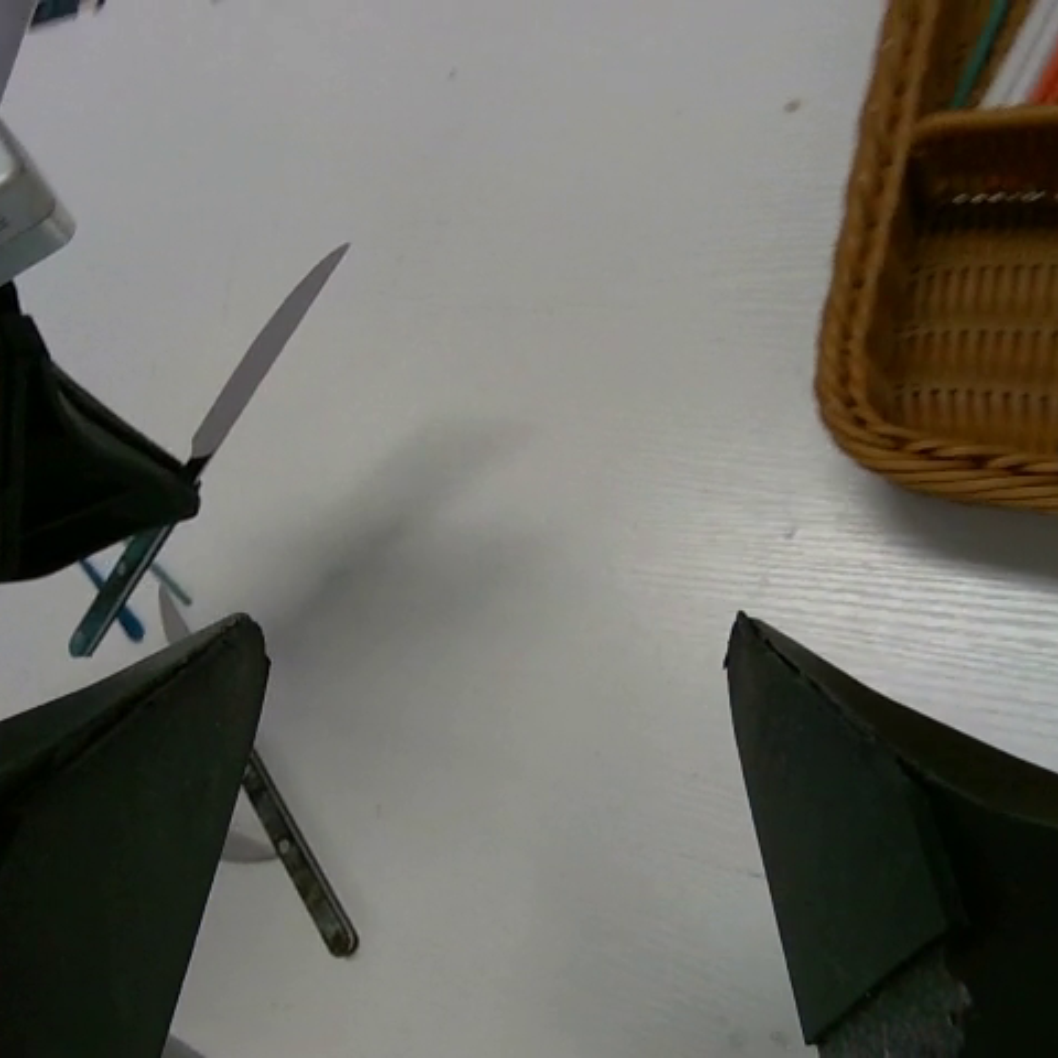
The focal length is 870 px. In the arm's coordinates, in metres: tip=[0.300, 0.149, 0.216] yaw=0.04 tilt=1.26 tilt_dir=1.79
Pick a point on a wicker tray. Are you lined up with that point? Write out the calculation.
Wicker tray: pixel (1028, 329)
Spot straight below the gripper: (774, 743)
Gap right in the picture ≈ 0.105 m
Gap up in the picture ≈ 0.142 m
Picture right, in the arm's axes = (cos(yaw), sin(yaw)) = (cos(0.04), sin(0.04)) = (0.999, 0.040)
Picture up, in the arm's axes = (-sin(yaw), cos(yaw)) = (-0.040, 0.999)
Move = gap right × picture right + gap up × picture up = 0.105 × (0.999, 0.040) + 0.142 × (-0.040, 0.999) = (0.099, 0.146) m
Target = tip + move = (0.300, 0.149) + (0.099, 0.146) = (0.399, 0.295) m
Distance to move = √(0.099² + 0.146²) = 0.176 m
Lined up (within 0.02 m)? 0.176 ≥ 0.02, so no
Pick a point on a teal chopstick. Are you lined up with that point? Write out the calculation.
Teal chopstick: pixel (984, 45)
Spot straight below the gripper: (774, 743)
Gap right in the picture ≈ 0.109 m
Gap up in the picture ≈ 0.265 m
Picture right, in the arm's axes = (cos(yaw), sin(yaw)) = (cos(0.04), sin(0.04)) = (0.999, 0.040)
Picture up, in the arm's axes = (-sin(yaw), cos(yaw)) = (-0.040, 0.999)
Move = gap right × picture right + gap up × picture up = 0.109 × (0.999, 0.040) + 0.265 × (-0.040, 0.999) = (0.098, 0.269) m
Target = tip + move = (0.300, 0.149) + (0.098, 0.269) = (0.398, 0.418) m
Distance to move = √(0.098² + 0.269²) = 0.286 m
Lined up (within 0.02 m)? 0.286 ≥ 0.02, so no
